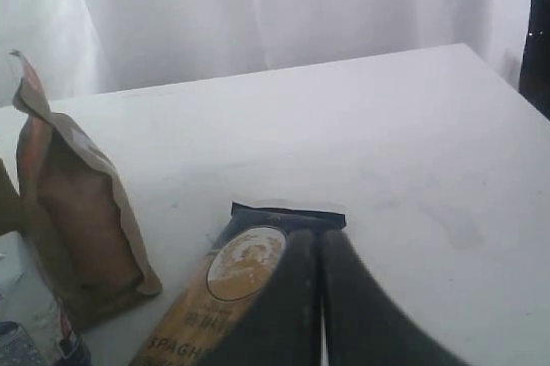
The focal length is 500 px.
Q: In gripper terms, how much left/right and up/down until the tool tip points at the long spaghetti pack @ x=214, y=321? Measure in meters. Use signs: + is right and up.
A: -0.059, -0.143
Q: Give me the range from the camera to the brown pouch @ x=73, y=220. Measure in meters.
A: 0.314
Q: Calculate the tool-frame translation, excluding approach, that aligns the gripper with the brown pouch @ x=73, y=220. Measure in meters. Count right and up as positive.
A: -0.147, -0.085
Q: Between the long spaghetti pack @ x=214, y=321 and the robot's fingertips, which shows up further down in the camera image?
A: the long spaghetti pack @ x=214, y=321
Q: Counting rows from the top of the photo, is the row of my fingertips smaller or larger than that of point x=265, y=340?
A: smaller
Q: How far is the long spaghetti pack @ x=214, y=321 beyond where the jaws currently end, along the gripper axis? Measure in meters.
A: 0.152
